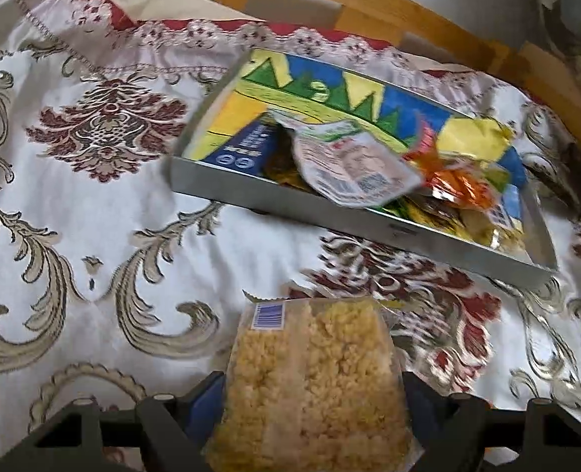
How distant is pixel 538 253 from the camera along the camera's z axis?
311 mm

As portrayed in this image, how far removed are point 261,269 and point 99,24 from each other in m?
0.33

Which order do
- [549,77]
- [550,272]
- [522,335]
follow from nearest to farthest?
[522,335]
[550,272]
[549,77]

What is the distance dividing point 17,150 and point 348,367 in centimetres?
30.5

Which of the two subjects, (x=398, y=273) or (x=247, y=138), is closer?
(x=398, y=273)

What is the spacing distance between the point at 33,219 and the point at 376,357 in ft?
0.77

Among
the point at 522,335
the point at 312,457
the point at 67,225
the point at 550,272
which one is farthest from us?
the point at 550,272

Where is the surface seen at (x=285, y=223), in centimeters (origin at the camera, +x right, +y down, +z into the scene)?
(-0.4, -1.0, 28.2)

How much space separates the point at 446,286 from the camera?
24.6 centimetres

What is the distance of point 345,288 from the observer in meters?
0.25

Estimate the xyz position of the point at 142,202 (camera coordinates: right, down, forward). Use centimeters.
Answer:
(-10.8, -2.7, 25.5)

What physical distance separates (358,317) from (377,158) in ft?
0.54

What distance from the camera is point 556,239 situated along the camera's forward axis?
0.37 m

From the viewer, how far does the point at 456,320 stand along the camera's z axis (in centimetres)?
22.5

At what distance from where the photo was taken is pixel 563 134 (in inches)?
17.18

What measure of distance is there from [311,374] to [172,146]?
0.804 ft

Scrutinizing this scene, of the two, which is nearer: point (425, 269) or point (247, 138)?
point (425, 269)

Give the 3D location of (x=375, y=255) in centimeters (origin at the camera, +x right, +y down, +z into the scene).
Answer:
(6.6, 1.5, 28.6)

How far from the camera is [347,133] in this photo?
338 millimetres

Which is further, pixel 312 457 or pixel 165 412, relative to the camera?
pixel 312 457

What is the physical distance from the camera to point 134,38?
0.39m

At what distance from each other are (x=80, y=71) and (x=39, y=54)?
0.06 m

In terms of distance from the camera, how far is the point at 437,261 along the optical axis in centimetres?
29.1
